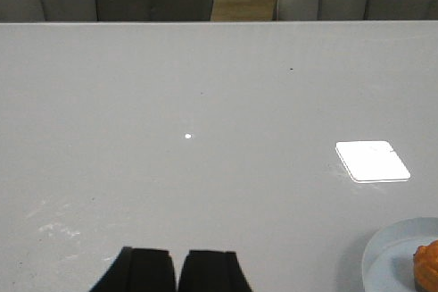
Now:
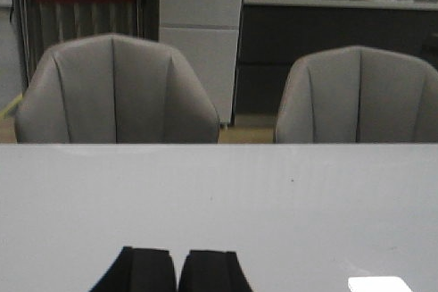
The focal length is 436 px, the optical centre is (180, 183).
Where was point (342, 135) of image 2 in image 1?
[351, 6]
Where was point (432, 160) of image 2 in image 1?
out of view
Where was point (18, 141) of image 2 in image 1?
out of view
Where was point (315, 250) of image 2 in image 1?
[310, 155]
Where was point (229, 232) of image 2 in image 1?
[221, 135]
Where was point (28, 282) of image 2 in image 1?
[10, 195]
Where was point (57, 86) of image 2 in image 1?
out of view
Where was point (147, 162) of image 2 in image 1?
[133, 45]
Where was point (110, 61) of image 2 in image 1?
out of view
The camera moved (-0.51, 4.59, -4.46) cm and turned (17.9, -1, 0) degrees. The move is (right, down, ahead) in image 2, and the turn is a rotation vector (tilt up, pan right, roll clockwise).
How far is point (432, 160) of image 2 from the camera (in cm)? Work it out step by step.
Same point in image 1: out of view, so can't triangulate
Estimated depth ≈ 86.2 cm
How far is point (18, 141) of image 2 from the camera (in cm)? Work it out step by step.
Same point in image 1: out of view, so can't triangulate
Estimated depth ≈ 100.1 cm
